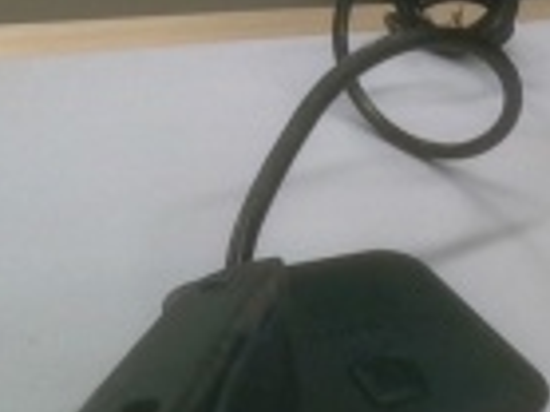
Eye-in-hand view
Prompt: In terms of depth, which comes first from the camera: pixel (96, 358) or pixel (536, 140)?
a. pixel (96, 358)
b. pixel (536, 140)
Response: a

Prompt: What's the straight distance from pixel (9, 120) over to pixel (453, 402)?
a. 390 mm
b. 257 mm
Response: b

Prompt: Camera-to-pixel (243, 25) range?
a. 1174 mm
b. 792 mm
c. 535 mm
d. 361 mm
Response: c

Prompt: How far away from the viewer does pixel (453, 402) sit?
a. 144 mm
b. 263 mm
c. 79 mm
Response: a

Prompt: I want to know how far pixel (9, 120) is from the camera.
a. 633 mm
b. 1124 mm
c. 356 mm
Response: c

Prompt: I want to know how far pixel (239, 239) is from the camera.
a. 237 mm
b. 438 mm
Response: a

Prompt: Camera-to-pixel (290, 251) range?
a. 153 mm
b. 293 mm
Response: b

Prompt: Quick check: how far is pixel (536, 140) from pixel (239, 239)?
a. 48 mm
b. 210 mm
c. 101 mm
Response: b

